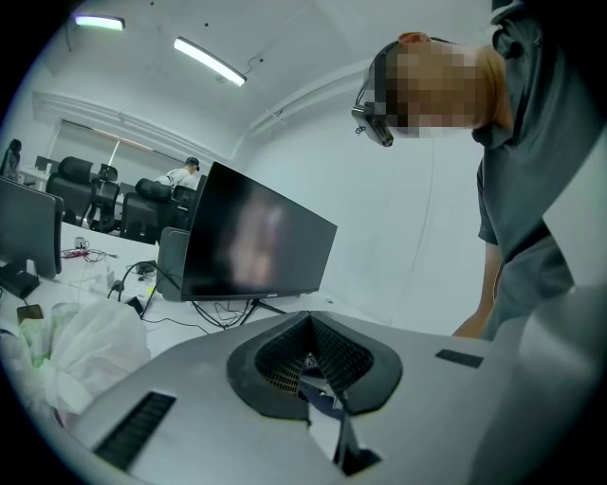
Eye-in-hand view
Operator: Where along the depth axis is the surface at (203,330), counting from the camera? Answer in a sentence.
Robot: The distance from the camera to the surface at (203,330) comes out to 340 millimetres.
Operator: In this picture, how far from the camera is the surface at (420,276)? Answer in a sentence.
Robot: From the lens, the surface at (420,276) is about 733 millimetres away.
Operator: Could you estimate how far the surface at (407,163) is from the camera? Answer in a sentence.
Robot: The estimated depth of the surface at (407,163) from the camera is 886 millimetres.
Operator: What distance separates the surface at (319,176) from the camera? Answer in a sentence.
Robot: Along the camera's viewing axis, the surface at (319,176) is 1433 millimetres out.
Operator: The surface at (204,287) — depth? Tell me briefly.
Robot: The surface at (204,287) sits 334 millimetres from the camera.
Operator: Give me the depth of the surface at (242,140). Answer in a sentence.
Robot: Relative to the camera, the surface at (242,140) sits at a depth of 2343 millimetres.
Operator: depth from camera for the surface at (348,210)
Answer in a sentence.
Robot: The surface at (348,210) lies at roughly 1144 millimetres from the camera.
